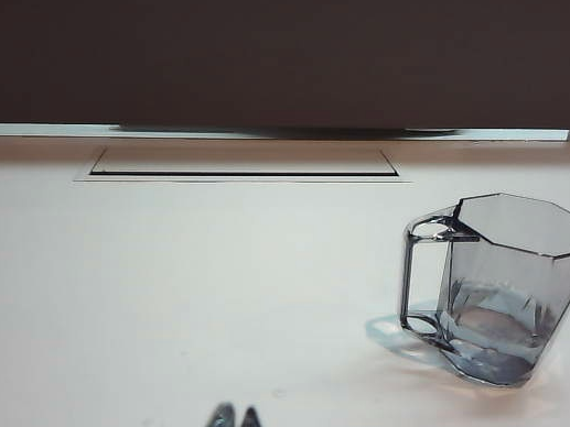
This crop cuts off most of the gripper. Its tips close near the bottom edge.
- How far must you still advance to be level with the mug located at [522, 252]?
- Still 16.3 centimeters.
- Right or left: which way to slide the gripper toward the mug located at [522, 252]?
- For the mug located at [522, 252], it's right.
